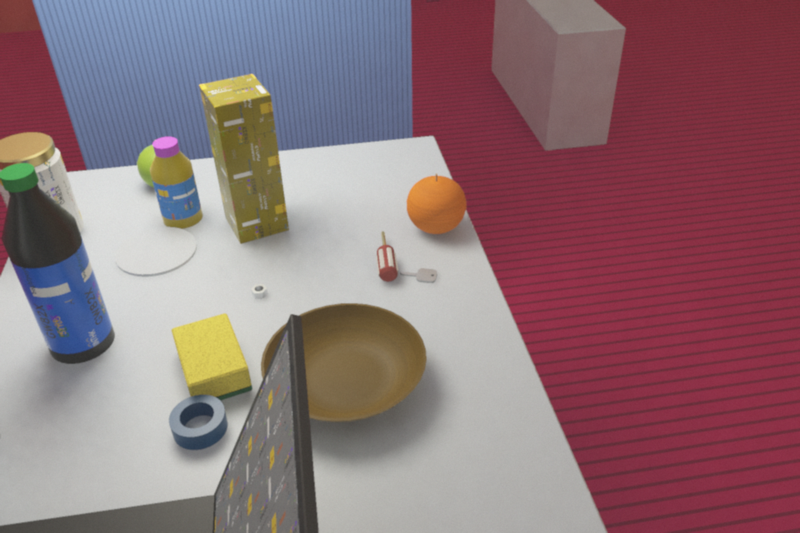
The depth of the bottle seen at column 54, row 270 is 71.3 cm.
Of the two, the screwdriver seen at column 387, row 261 and the sponge seen at column 212, row 358, the one nearest the camera is the sponge.
The depth of the spot at pixel column 556, row 83 is 223.5 cm.
The distance from the camera to the bowl seen at column 356, row 361 is 77.3 cm.
The camera is separated from the spot at pixel column 85, row 332 by 76.7 cm.
The z-distance from the camera to the spot at pixel column 23, row 157 is 87.1 cm.
